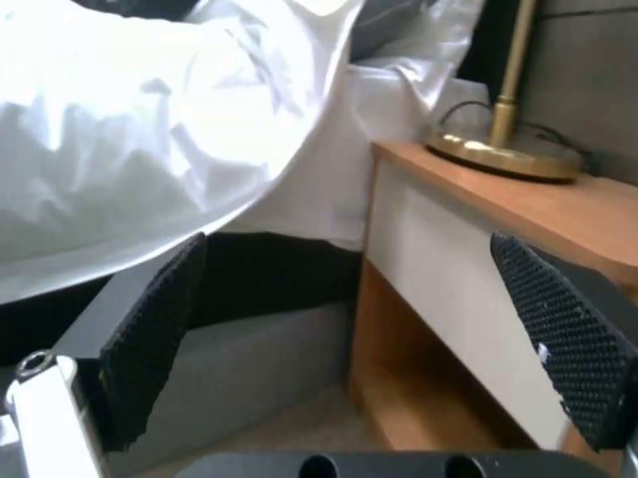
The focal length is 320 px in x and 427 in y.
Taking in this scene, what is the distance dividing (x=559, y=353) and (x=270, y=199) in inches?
16.74

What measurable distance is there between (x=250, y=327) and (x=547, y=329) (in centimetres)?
55.1

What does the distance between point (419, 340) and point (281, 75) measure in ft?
1.73

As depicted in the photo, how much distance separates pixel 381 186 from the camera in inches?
21.76

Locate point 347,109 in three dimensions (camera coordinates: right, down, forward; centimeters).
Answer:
(4.3, -15.2, 51.2)

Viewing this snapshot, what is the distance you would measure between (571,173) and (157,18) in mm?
569

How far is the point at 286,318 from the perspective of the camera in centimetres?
63.0

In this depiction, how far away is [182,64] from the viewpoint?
1.278 feet

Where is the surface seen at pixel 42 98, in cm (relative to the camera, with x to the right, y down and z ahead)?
(-28.7, -10.8, 33.1)

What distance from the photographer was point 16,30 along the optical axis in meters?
0.34

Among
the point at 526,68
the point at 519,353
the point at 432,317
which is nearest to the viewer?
the point at 519,353

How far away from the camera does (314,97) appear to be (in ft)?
1.27

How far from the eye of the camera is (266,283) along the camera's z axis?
0.58 m

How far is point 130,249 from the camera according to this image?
0.38 metres

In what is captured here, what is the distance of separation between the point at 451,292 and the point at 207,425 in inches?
18.84

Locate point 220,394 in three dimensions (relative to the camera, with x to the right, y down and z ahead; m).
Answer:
(-0.187, 0.219, 0.602)

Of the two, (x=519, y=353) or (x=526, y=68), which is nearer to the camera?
(x=519, y=353)

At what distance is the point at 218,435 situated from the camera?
631 mm

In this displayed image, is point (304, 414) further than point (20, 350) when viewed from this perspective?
Yes

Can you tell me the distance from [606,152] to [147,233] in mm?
707

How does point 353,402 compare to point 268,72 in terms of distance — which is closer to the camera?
point 268,72

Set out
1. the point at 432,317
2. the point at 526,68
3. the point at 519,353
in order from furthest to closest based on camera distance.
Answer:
the point at 526,68
the point at 432,317
the point at 519,353

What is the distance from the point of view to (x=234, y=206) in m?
0.40
